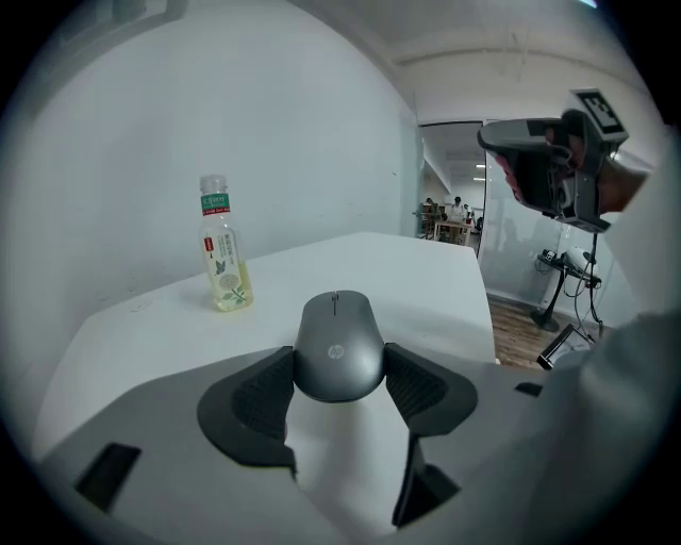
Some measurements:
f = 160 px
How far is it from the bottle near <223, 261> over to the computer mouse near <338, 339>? 20.6 cm.
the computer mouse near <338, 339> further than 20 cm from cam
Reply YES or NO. NO.
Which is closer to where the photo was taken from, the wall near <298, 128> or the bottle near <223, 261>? The bottle.
